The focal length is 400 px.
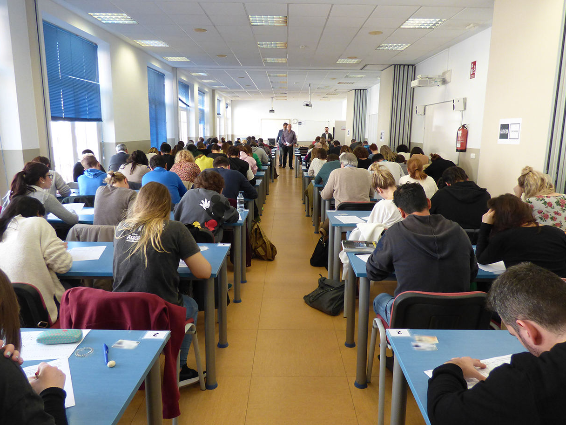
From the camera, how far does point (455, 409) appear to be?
3.37 feet

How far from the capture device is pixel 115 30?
23.9 feet

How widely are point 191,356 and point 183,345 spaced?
52 cm

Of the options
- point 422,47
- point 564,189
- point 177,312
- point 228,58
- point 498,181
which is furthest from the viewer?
point 228,58

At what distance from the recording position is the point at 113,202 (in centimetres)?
330

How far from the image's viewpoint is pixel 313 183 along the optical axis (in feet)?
20.7

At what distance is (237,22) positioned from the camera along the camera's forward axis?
6.33 metres

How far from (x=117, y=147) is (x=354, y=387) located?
582 centimetres

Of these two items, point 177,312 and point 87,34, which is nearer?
point 177,312

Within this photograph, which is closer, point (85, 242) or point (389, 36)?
point (85, 242)

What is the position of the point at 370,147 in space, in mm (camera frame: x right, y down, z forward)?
(1925, -1442, 8877)

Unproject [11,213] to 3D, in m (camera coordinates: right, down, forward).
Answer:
(-1.42, 0.00, 2.12)

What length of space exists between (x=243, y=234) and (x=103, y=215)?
137 cm

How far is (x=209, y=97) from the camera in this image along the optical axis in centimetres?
1810

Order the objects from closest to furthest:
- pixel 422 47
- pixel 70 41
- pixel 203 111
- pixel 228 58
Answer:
pixel 70 41 → pixel 422 47 → pixel 228 58 → pixel 203 111

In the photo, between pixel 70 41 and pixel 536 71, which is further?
pixel 70 41

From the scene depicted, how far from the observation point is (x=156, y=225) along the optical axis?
207 cm

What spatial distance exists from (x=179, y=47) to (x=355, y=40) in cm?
368

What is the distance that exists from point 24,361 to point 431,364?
139 cm

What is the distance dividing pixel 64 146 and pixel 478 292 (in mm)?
7003

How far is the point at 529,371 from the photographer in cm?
93

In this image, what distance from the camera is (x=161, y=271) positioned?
6.86 ft

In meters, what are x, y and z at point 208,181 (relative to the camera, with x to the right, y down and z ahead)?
(-0.66, -0.27, 3.54)
